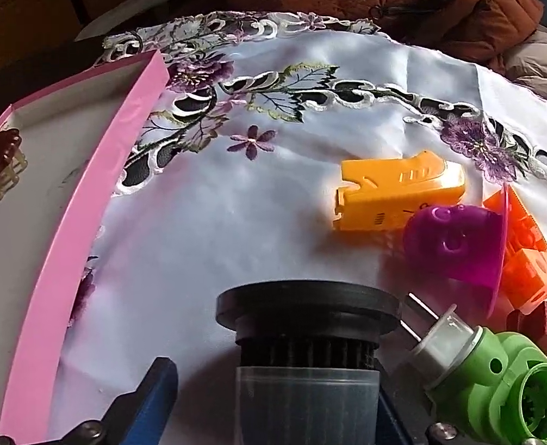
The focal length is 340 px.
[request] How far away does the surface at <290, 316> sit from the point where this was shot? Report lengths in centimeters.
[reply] approximately 8.2 centimeters
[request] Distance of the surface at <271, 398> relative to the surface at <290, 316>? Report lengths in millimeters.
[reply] approximately 22 millimeters
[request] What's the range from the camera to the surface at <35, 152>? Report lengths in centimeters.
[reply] approximately 23.1 centimeters
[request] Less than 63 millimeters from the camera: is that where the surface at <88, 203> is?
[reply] no
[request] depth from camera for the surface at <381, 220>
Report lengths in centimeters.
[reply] approximately 14.7 centimeters
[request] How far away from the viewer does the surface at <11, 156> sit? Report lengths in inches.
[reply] approximately 7.8 inches
